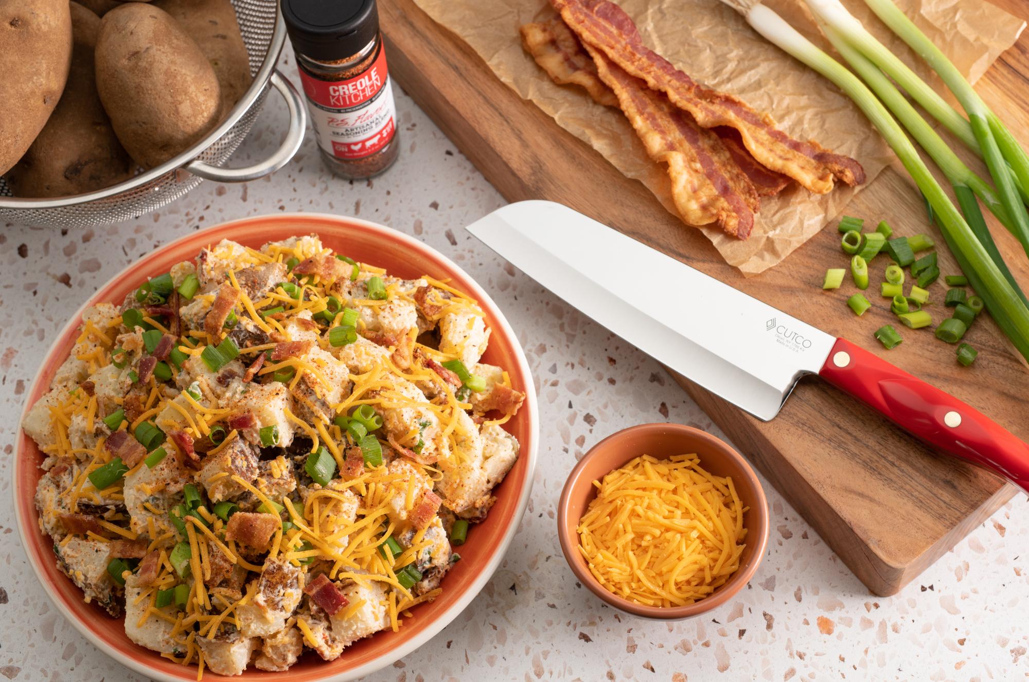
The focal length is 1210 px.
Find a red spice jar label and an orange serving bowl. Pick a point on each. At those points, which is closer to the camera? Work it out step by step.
Red spice jar label: pixel (352, 111), depth ≈ 64.1 cm
Orange serving bowl: pixel (662, 448), depth ≈ 58.2 cm
Depths: 58.2 < 64.1
Answer: orange serving bowl
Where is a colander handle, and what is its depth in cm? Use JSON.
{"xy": [278, 154], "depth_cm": 61.8}
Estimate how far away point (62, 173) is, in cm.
63.1
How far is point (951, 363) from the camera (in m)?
0.618
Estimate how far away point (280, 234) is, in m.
0.617
